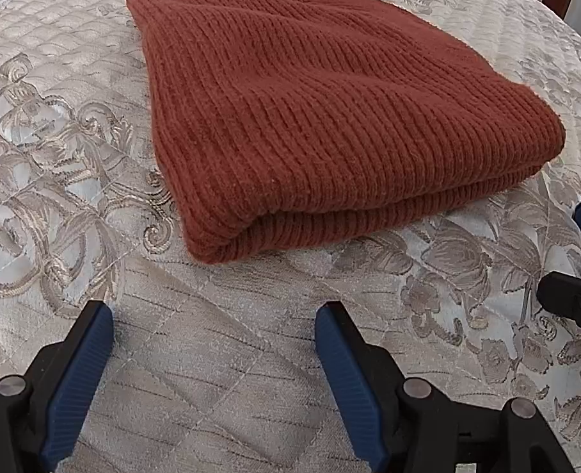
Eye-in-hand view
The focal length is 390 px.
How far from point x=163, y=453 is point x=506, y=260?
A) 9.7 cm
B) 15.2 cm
B
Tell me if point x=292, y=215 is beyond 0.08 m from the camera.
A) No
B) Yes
B
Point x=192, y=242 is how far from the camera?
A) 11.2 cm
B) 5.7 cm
A
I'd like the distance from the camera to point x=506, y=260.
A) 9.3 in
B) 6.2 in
B
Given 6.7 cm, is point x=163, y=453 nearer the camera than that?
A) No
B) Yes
A
